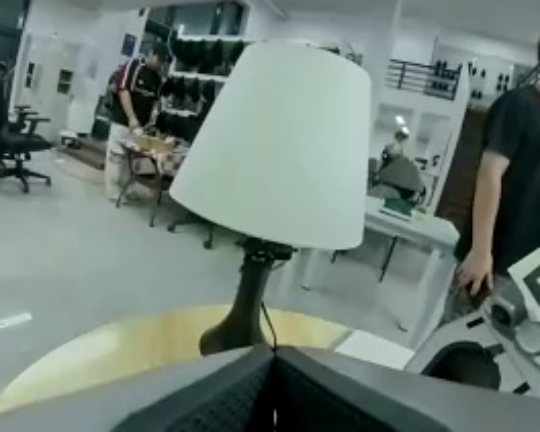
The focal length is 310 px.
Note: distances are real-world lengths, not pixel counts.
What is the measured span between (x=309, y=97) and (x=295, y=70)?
0.090 ft

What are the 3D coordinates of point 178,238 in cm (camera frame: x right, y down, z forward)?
(-77.0, 19.5, 255.6)

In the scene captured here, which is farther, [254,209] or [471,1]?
[471,1]

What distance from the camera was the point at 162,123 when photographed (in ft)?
10.916

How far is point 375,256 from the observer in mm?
3277

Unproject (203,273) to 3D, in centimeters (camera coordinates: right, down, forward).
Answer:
(-47.2, 41.1, 215.8)

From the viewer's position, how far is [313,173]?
25.3 centimetres

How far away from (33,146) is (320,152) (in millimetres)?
3329

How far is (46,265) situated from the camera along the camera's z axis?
1.674 metres

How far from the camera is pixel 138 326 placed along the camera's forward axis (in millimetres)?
389

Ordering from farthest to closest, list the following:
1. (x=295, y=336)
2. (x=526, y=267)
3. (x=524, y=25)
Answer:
1. (x=524, y=25)
2. (x=295, y=336)
3. (x=526, y=267)

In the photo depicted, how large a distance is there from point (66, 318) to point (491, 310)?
67.83 inches

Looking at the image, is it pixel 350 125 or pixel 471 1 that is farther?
pixel 471 1

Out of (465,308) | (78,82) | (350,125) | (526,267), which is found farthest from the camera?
(78,82)

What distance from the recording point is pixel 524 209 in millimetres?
824

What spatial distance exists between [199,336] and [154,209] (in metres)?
2.611

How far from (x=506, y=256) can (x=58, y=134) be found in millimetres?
6127

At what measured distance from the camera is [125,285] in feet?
5.830

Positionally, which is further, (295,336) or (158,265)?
(158,265)

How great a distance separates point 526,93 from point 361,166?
39.33 inches

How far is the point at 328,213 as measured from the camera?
0.846 ft

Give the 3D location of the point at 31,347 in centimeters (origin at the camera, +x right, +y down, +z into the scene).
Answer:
(-105.4, 59.8, 112.6)

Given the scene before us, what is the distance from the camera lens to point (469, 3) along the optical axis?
2.246m
